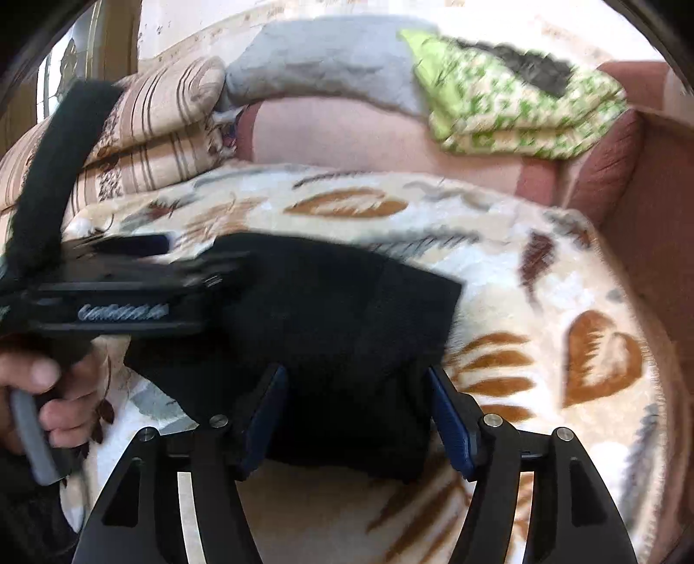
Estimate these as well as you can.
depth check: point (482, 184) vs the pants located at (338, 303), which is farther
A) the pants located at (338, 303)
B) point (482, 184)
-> B
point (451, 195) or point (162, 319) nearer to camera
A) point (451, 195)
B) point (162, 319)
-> B
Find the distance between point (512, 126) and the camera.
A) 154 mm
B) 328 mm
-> B
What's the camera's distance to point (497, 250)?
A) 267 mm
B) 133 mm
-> A
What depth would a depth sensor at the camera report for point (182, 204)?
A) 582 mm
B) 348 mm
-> B
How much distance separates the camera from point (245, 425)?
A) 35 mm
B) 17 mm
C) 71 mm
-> C
